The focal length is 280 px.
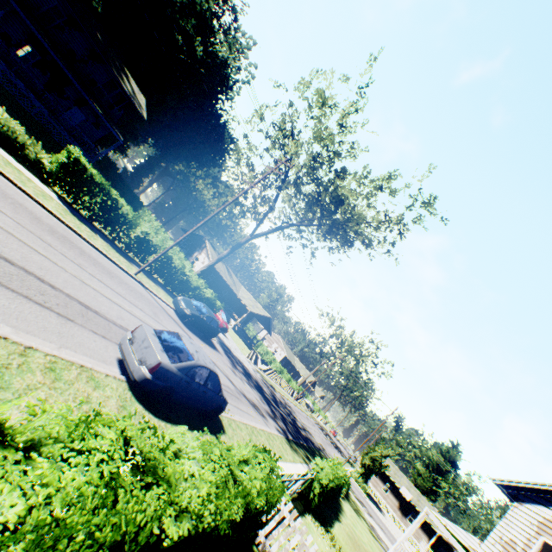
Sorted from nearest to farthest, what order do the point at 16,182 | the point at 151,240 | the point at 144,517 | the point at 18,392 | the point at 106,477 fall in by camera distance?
the point at 106,477 → the point at 144,517 → the point at 18,392 → the point at 16,182 → the point at 151,240

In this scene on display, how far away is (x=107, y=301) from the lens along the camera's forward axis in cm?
1005

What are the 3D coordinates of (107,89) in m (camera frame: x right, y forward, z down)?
(-19.25, 31.52, -21.32)

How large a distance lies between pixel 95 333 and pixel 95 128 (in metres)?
30.5

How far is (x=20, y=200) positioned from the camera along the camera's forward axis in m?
9.91

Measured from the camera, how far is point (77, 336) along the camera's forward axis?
6879 mm

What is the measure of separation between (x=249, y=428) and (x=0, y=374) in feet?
37.5

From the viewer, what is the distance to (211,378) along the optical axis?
8.91 meters

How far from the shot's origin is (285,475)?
8.70 meters

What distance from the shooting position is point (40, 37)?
20.2m

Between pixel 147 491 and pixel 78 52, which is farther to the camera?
pixel 78 52

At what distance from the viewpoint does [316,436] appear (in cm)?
3841

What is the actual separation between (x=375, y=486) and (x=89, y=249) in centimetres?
5881

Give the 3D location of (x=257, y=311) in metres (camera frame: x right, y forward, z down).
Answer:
(-3.33, 49.62, 6.44)

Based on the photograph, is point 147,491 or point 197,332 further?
point 197,332

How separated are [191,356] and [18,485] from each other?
6.43 meters

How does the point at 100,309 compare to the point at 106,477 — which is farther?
the point at 100,309

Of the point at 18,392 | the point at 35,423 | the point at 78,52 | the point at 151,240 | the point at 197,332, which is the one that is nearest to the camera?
the point at 35,423

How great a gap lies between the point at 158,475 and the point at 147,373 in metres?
4.39

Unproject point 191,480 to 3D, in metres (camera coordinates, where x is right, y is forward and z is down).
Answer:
(-1.06, 3.48, 2.59)

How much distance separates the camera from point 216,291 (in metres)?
47.8

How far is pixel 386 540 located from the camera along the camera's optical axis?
25.4 meters

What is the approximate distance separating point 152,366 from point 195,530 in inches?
177
